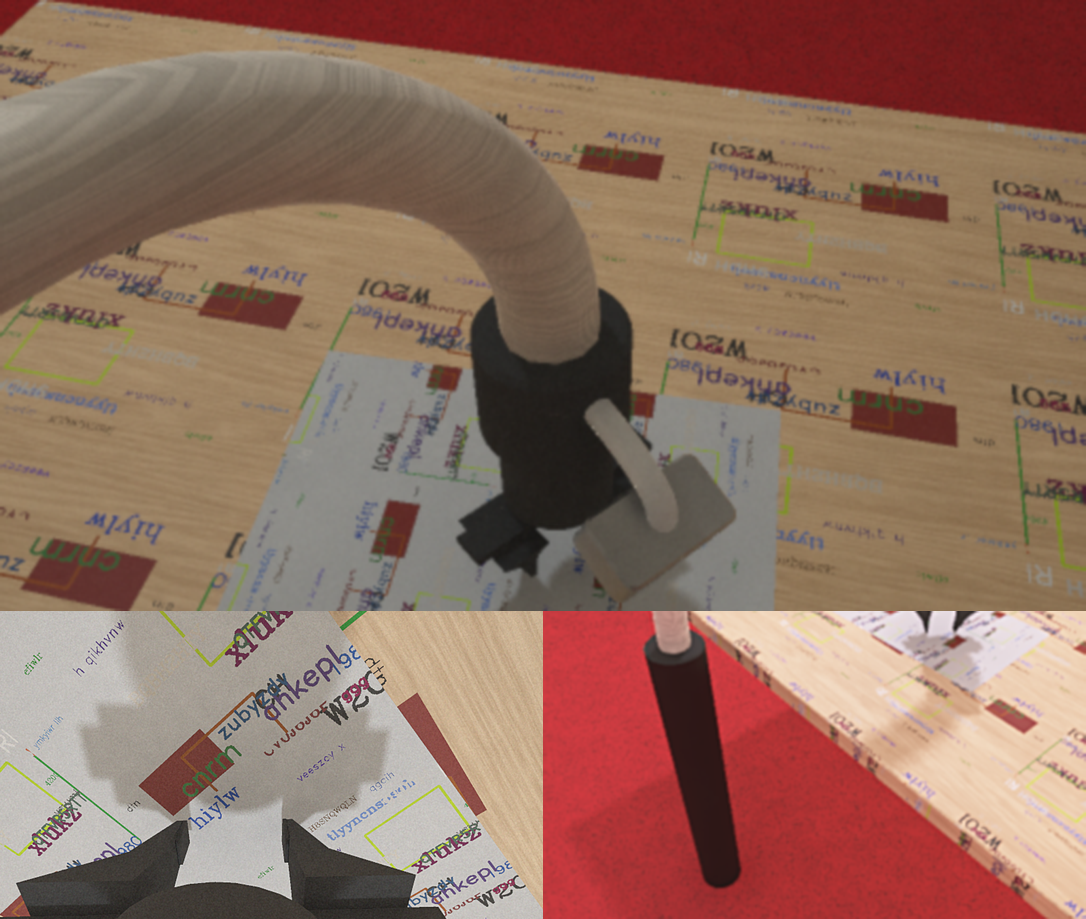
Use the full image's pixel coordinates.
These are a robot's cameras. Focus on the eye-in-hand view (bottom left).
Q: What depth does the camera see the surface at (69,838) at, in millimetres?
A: Roughly 133 millimetres.
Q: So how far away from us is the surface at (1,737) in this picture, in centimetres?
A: I'd say 11.4 centimetres.
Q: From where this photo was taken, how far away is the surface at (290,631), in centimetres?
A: I'd say 10.2 centimetres.
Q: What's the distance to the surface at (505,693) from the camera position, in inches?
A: 4.4 inches, roughly.
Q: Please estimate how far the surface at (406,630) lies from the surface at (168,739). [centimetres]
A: Somewhere around 9.6 centimetres.
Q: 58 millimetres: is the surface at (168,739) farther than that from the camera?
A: Yes.
